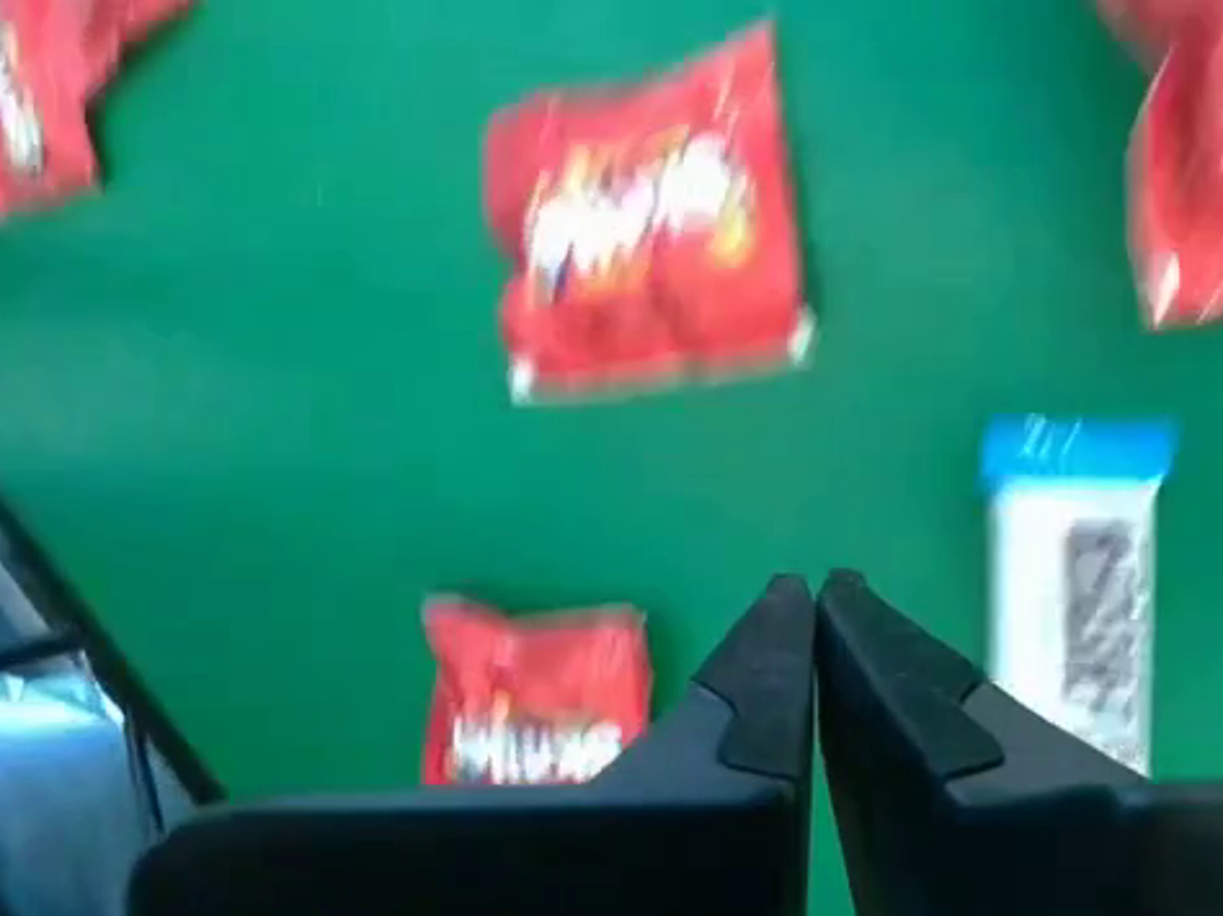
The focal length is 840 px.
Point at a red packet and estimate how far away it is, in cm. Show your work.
Position in the image: (636, 171)
Edge pixels: (624, 89), (663, 378)
Size in pixels = √((663 − 624)² + (378 − 89)²) = 292 px
Real size ≈ 6.9 cm
Depth = focal length × real size / size in pixels = 840 × 6.9 / 292 = 19.8 cm
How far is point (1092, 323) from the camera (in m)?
0.162
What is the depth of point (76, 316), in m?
0.310
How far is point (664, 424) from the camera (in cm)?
20.5
